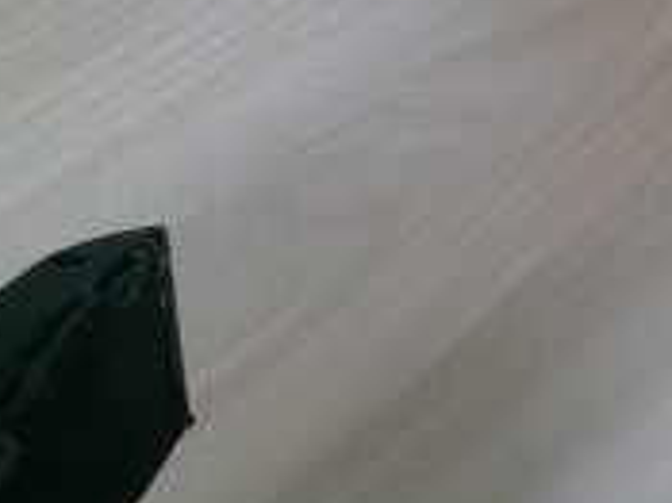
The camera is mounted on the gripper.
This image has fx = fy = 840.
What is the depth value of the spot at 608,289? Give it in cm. Roughly 20.0 cm.
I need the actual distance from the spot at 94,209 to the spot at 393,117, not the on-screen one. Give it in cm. Best guess: 7.6 cm.
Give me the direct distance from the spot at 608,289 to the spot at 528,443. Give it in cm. Around 4.2 cm.
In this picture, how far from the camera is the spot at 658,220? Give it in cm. The depth is 20.1 cm.
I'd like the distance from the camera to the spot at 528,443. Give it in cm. Around 19.6 cm.
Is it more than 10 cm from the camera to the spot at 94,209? Yes.
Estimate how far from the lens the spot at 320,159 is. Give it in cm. 21.4 cm.
